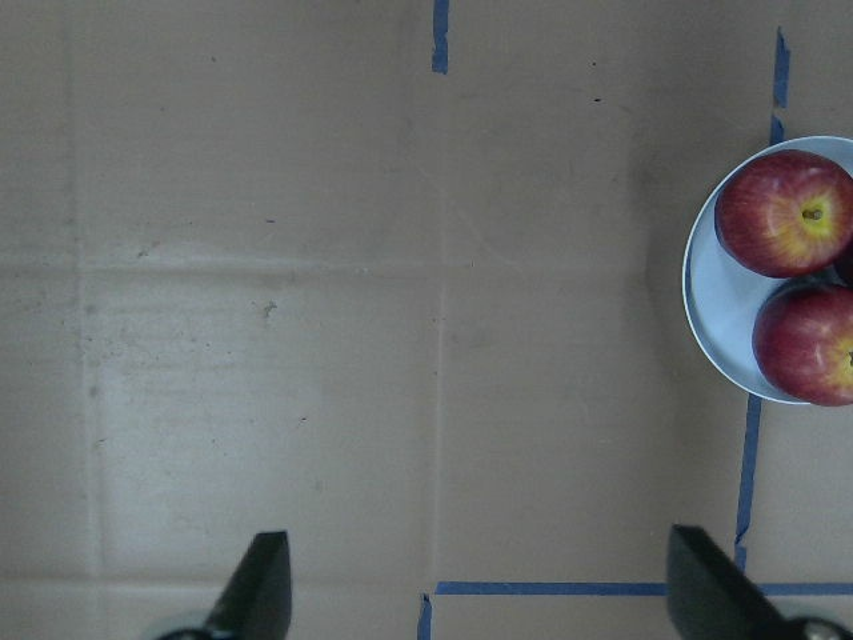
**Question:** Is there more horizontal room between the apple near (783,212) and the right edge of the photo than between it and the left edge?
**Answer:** no

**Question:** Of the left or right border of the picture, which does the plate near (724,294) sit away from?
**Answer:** left

